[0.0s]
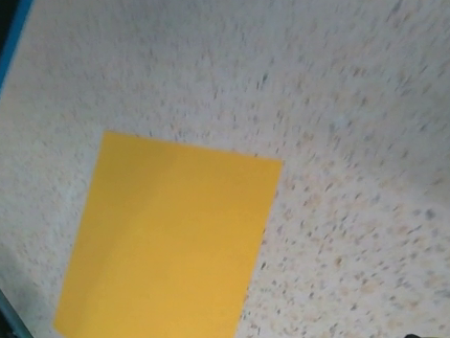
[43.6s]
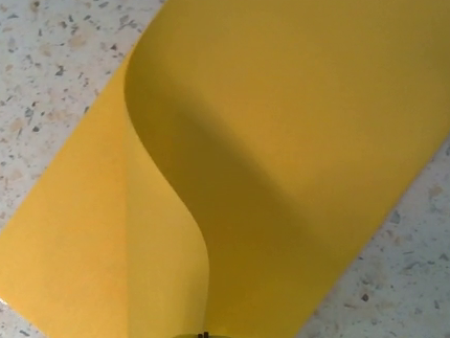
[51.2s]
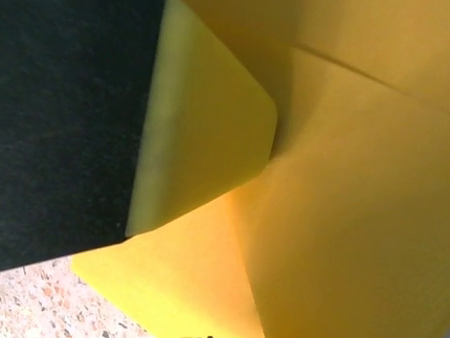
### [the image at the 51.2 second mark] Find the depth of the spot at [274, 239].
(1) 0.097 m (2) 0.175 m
1

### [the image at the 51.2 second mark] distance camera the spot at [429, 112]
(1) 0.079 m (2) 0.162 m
1

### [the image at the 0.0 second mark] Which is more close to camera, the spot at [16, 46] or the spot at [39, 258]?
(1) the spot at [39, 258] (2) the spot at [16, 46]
1

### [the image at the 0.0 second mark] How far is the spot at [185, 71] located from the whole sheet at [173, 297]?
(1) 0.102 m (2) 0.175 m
2

